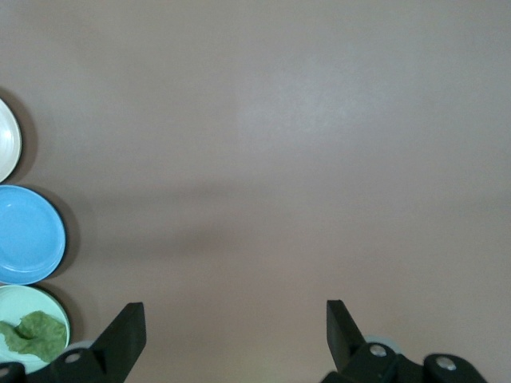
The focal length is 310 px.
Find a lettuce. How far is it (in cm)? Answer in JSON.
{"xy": [33, 332], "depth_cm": 63.4}
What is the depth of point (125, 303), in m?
0.64
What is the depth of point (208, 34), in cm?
55.0
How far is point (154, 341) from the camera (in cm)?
65.0
